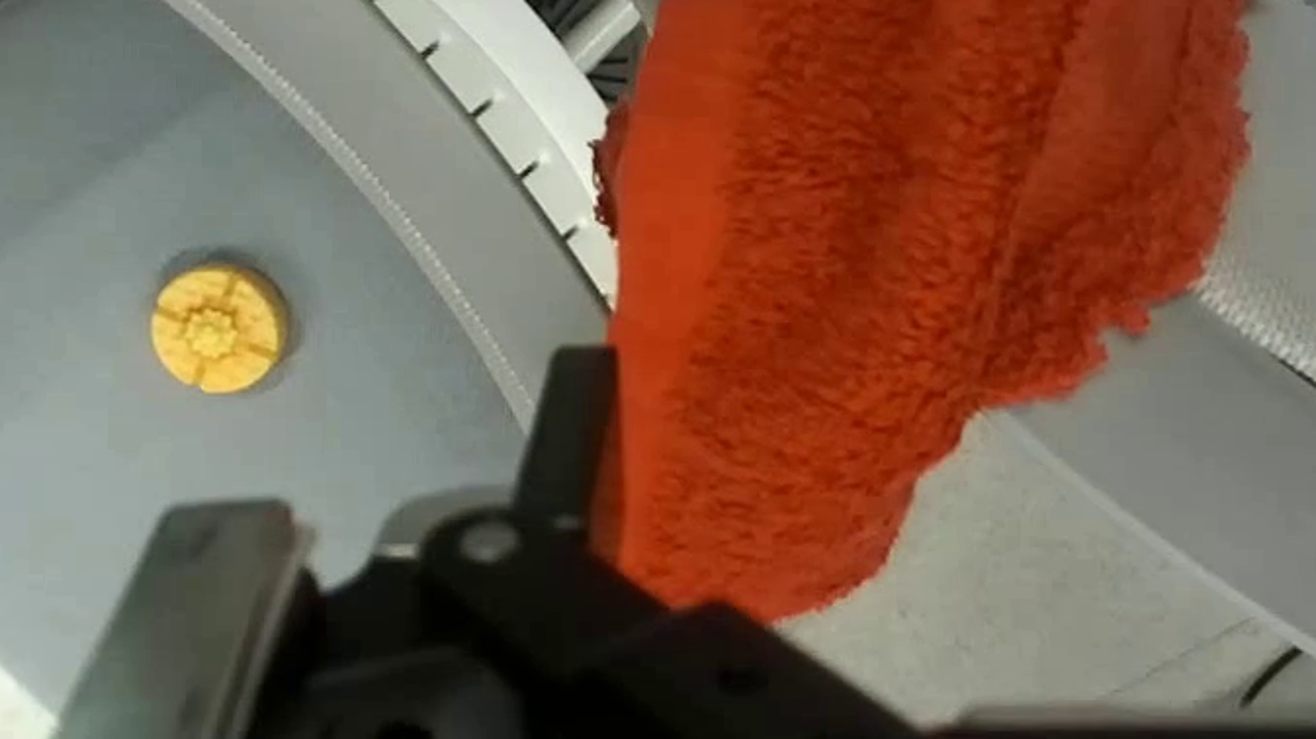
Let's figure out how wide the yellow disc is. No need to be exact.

74 mm.

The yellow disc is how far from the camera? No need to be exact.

782 mm.

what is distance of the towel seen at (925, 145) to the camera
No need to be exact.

206 mm.

